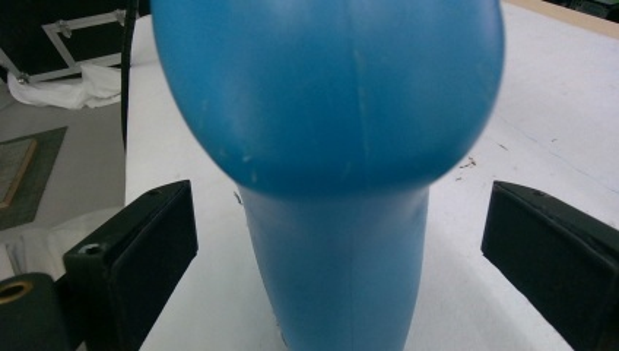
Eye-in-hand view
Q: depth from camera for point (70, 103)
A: Roughly 62.8 in from the viewpoint.
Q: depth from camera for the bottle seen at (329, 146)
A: Roughly 1.4 in from the viewpoint.
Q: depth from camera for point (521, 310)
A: Roughly 6.2 in from the viewpoint.
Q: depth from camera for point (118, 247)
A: Roughly 2.4 in from the viewpoint.
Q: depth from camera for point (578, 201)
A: Roughly 7.8 in from the viewpoint.
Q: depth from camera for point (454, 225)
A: Roughly 7.7 in from the viewpoint.
